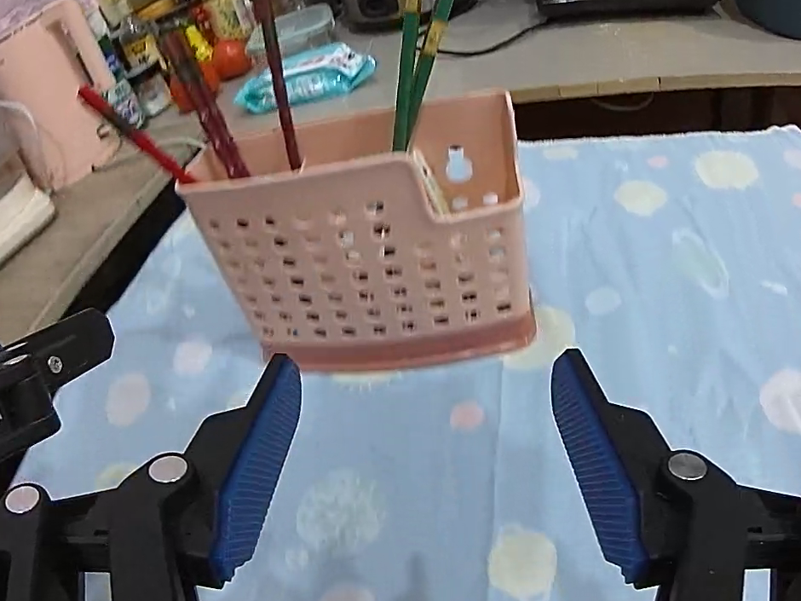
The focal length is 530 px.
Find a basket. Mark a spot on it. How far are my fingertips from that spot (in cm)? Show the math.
Where the fingertips would meet: pixel (430, 378), depth ≈ 12.9 cm
Basket: pixel (339, 262), depth ≈ 28.0 cm
Ahead = object depth - fingertip depth = 28.0 - 12.9 = 15.1 cm
Right of the fingertips ≈ -4.7 cm
Down from the fingertips ≈ -2.1 cm
Distance = √(ahead² + right² + down²) = √(15.1² + (-4.7)² + (-2.1)²) = 16.0 cm
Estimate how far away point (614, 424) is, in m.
0.087
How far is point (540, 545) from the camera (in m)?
0.217
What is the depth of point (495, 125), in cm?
29.4
